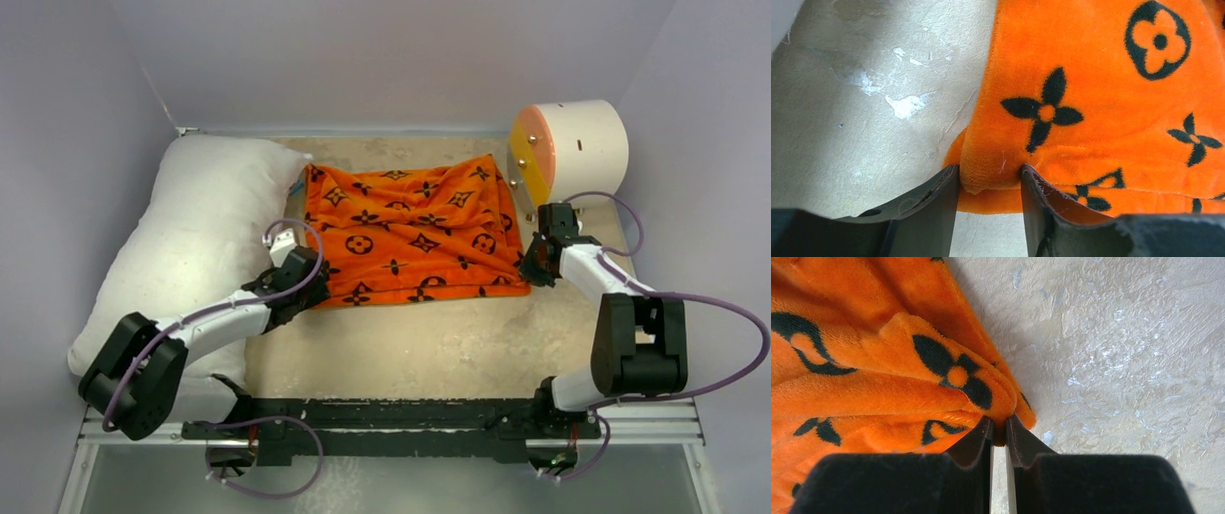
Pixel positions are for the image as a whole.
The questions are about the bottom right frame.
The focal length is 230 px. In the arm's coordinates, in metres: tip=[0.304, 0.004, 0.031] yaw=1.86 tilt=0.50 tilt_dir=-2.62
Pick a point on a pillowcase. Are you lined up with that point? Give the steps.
Pillowcase: pixel (878, 381)
Going straight down, the gripper lands at: (1003, 397)
Error right in the picture ≈ -0.078 m
Error up in the picture ≈ 0.020 m
Picture right, in the arm's axes = (cos(yaw), sin(yaw)) = (cos(1.86), sin(1.86)) = (-0.285, 0.958)
Picture up, in the arm's axes = (-sin(yaw), cos(yaw)) = (-0.958, -0.285)
Move = error right × picture right + error up × picture up = -0.078 × (-0.285, 0.958) + 0.020 × (-0.958, -0.285) = (0.003, -0.080) m
Goal = tip + move = (0.304, 0.004) + (0.003, -0.080) = (0.307, -0.076) m
Length of the move = √(0.003² + (-0.080)²) = 0.080 m
Lined up (within 0.02 m)? 0.080 ≥ 0.02, so no
